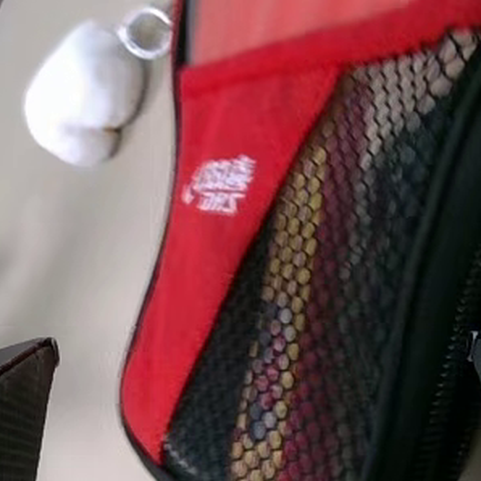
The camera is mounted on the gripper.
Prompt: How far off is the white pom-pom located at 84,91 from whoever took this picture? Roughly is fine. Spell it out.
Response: twenty-seven centimetres

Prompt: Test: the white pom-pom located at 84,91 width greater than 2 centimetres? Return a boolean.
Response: true

